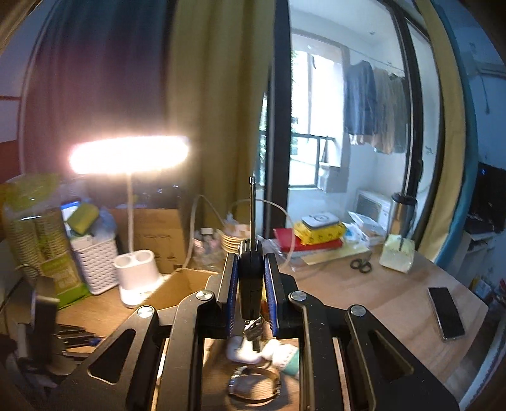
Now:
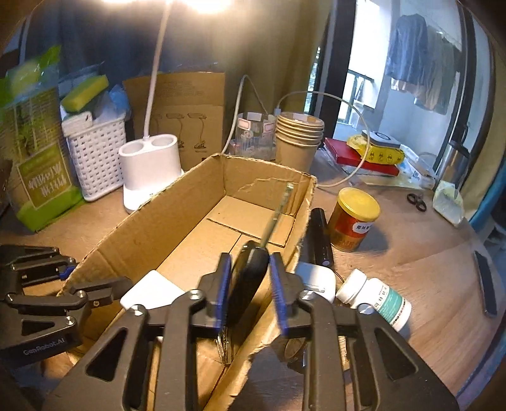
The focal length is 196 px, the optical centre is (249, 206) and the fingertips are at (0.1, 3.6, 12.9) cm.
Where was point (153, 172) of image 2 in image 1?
[140, 278]
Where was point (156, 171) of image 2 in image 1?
[141, 277]
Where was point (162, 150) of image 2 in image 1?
[144, 264]
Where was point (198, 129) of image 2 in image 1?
[167, 245]
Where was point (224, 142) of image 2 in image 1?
[186, 253]
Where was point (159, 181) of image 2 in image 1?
[144, 284]
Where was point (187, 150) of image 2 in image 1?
[162, 259]
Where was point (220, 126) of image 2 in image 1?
[182, 243]
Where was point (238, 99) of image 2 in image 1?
[193, 218]
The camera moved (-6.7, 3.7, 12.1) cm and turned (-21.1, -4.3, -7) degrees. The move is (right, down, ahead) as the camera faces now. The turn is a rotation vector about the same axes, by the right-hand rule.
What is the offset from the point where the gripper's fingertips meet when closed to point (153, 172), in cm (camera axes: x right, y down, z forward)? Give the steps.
In image 1: (140, 278)
Lens distortion: too large to triangulate
Depth ≈ 25.3 cm
Right of the camera ≈ -13.7 cm
Down from the camera ≈ -5.0 cm
Offset = (right, down, depth) − fingertips = (-13.7, -5.0, 25.3) − (0.1, 3.6, 12.9) = (-13.8, -8.6, 12.4) cm
Between the fingers? no
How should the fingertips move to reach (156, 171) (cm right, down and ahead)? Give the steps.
In image 1: (141, 277)
Lens distortion: too large to triangulate
Depth ≈ 25.5 cm
Right of the camera ≈ -13.5 cm
Down from the camera ≈ -5.1 cm
Offset = (right, down, depth) − fingertips = (-13.5, -5.1, 25.5) − (0.1, 3.6, 12.9) = (-13.6, -8.7, 12.6) cm
Between the fingers? no
